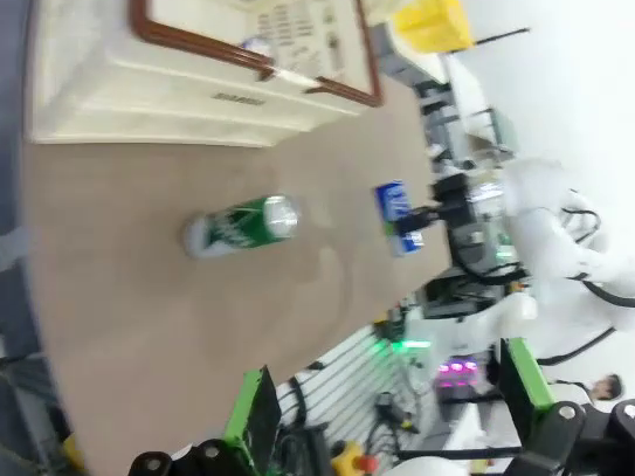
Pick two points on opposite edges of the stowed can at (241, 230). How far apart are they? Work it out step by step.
Physical span: about 4.6 cm
Edges: (236, 206), (246, 248)
Span in pixels = sqrt((246 - 236)^2 + (248 - 206)^2) = 43 px
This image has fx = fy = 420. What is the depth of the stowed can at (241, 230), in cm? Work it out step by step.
Distance = focal length * physical span / span in pixels = 420 * 4.6 / 43 = 44.9 cm
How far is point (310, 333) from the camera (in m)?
0.660
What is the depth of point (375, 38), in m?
1.348
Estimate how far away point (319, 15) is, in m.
0.570
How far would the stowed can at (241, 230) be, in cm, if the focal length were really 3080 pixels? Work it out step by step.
Distance = focal length * physical span / span in pixels = 3080 * 4.6 / 43 = 329.5 cm
